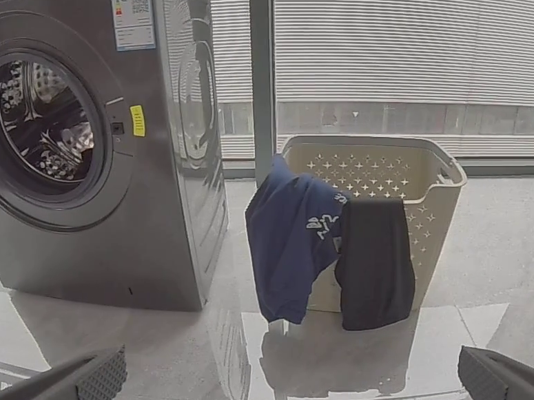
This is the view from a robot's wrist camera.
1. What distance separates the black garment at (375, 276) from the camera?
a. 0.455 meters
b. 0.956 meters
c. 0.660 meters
c
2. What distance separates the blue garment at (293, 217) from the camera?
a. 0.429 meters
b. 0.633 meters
b
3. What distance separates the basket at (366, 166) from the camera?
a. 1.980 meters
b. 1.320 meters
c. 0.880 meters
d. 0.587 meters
c
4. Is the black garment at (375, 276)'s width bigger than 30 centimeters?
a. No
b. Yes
a
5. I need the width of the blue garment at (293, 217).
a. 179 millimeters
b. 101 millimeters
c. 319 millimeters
a
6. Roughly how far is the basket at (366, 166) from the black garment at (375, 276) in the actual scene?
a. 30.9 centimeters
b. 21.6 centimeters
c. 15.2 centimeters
a
